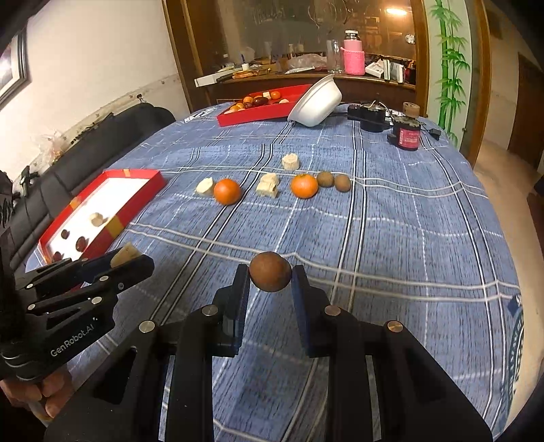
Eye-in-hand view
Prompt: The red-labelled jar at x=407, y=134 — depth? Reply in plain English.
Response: Roughly 11.5in.

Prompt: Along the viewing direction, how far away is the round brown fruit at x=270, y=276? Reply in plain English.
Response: 4.1in.

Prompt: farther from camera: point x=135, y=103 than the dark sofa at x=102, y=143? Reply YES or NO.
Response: YES

